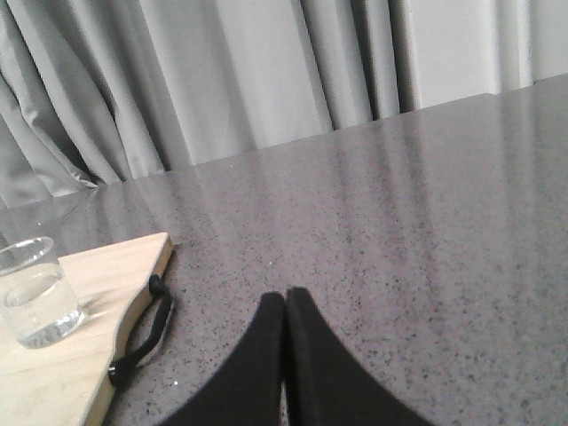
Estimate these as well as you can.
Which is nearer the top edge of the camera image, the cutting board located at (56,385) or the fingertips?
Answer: the fingertips
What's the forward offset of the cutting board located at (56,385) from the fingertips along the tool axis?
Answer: 10.2 cm
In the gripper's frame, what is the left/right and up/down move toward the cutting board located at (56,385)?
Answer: left 13.2 cm and down 11.5 cm
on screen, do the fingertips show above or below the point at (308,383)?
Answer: above
